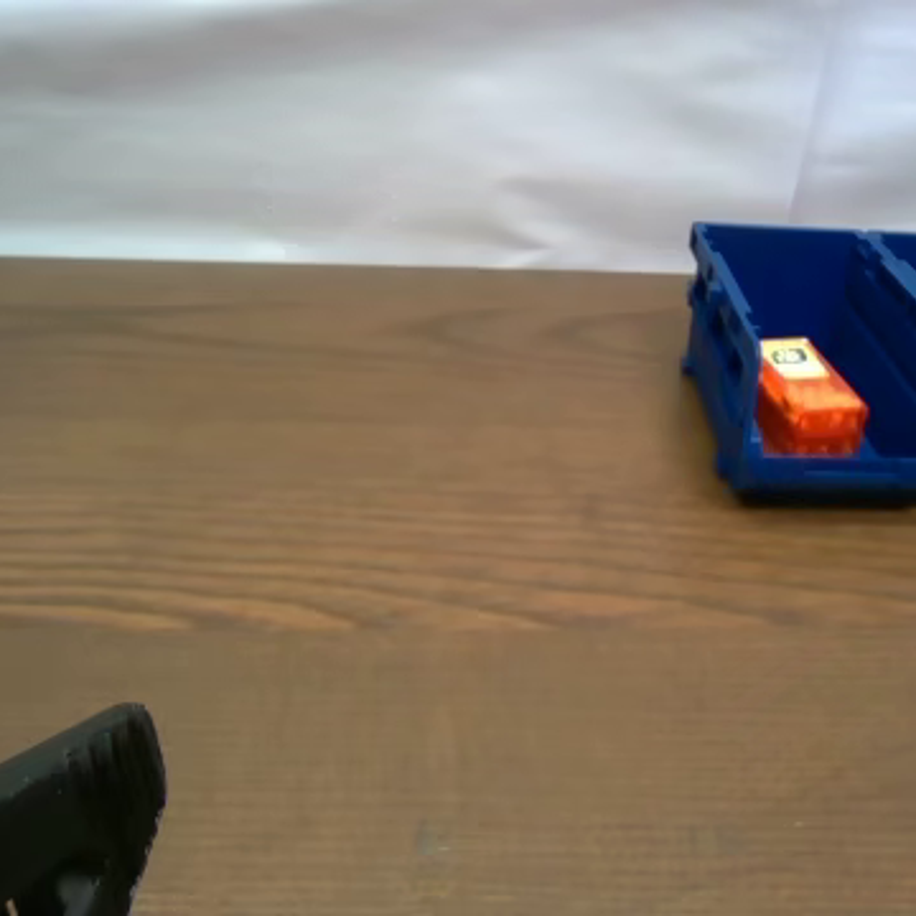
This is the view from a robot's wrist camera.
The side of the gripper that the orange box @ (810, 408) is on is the right.
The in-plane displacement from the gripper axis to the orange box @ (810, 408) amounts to 10.3 cm to the right and 7.2 cm down.
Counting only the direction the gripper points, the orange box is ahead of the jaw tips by 28.1 cm.
